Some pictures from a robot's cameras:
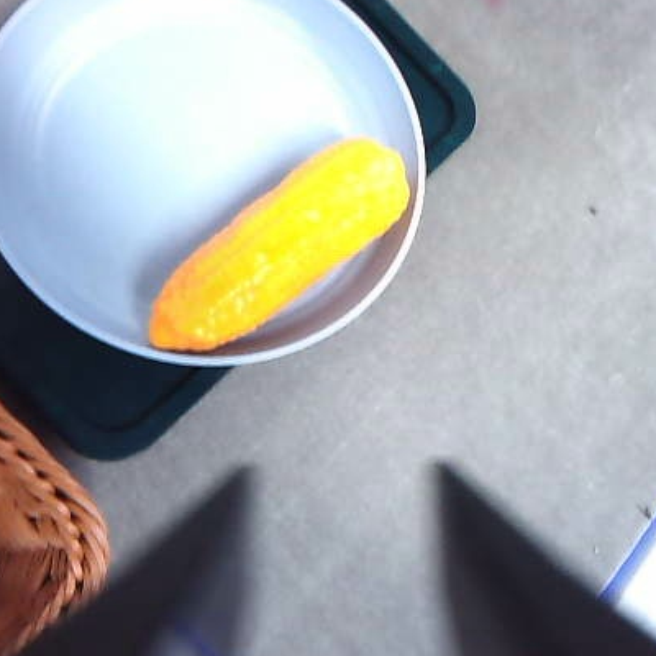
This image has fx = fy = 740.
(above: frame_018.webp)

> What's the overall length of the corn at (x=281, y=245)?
0.137 m
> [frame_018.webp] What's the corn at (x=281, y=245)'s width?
0.045 m
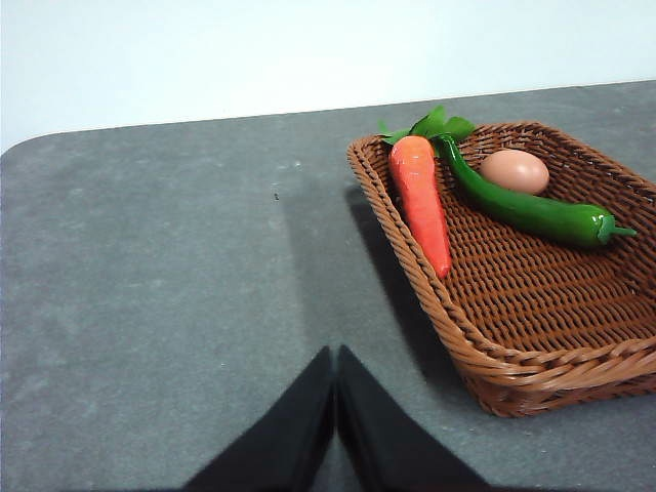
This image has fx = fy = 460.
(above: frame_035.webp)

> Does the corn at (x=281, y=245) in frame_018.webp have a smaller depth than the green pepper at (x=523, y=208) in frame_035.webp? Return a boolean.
true
